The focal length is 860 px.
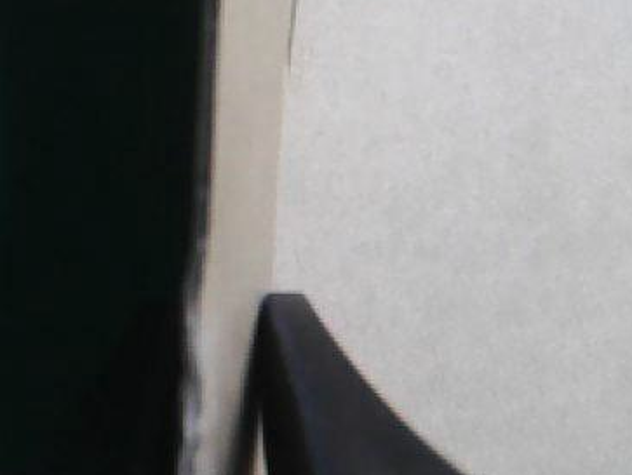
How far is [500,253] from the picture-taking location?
0.713 ft

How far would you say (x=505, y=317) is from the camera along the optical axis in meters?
0.223

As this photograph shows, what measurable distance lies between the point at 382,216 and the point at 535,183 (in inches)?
1.84

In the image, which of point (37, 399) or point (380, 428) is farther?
point (37, 399)

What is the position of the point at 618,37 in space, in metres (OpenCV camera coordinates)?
(0.075, -0.051, 0.223)

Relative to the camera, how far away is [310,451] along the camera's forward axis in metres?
0.082

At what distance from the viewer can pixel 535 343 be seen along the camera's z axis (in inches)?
9.13

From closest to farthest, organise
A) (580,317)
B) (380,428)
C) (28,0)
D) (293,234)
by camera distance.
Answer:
(380,428)
(28,0)
(293,234)
(580,317)

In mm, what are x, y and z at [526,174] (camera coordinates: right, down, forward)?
(50, -16, 216)

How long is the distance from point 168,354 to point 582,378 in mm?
171

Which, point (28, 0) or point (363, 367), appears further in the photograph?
point (363, 367)

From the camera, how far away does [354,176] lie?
186 millimetres

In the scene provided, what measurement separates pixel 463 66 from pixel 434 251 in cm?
4.3

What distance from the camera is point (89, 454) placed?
80mm

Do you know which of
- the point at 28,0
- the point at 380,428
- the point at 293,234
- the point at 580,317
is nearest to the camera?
the point at 380,428

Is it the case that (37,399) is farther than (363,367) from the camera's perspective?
No

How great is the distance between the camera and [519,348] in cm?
22.9

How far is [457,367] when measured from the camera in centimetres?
21.7

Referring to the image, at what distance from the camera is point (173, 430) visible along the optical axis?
0.093m

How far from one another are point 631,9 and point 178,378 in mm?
173

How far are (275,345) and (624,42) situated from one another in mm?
159

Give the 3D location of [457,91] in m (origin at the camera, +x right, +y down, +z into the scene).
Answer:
(0.032, -0.033, 0.197)

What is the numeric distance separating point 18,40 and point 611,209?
0.163m
